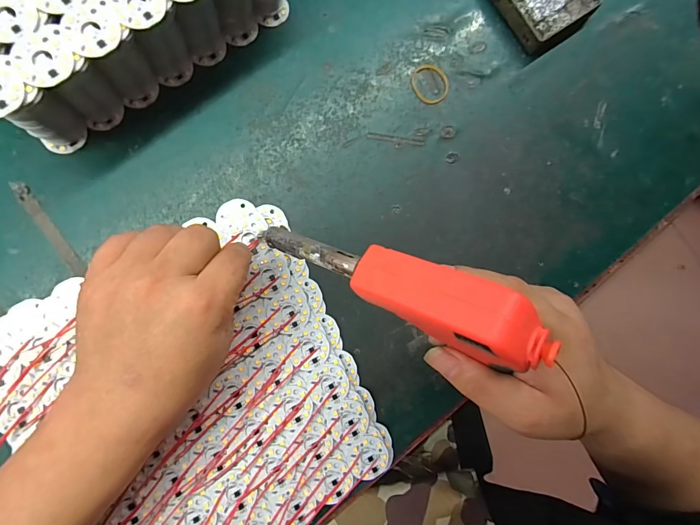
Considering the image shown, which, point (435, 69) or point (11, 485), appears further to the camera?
point (435, 69)

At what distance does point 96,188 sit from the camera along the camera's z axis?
0.271 meters

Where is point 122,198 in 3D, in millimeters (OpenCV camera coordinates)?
(-168, -47, 272)

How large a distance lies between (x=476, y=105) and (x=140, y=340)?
308 millimetres

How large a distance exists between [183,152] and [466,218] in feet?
0.764

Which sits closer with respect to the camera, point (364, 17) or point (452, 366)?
point (452, 366)

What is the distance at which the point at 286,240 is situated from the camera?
232mm

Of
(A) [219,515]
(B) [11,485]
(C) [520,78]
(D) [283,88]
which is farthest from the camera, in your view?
(C) [520,78]

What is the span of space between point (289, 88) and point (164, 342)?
216mm

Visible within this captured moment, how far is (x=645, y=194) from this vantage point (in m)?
0.335

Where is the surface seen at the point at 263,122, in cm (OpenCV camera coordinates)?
(-6.8, -11.0, 29.1)

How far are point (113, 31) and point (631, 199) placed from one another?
41.5 cm

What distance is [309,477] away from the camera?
0.268 metres

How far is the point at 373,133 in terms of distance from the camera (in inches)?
12.06

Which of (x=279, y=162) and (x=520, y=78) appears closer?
(x=279, y=162)

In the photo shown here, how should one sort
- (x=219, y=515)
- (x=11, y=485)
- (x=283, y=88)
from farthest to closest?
(x=283, y=88) → (x=219, y=515) → (x=11, y=485)

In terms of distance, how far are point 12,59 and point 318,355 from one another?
254mm

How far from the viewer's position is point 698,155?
350 mm

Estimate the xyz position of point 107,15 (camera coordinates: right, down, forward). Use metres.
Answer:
(-0.139, -0.141, 0.212)

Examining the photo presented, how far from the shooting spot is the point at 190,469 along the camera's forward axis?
25.7cm

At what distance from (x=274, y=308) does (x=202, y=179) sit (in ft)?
0.370

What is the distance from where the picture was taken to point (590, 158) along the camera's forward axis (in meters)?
0.333

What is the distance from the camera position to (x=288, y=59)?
0.301 m
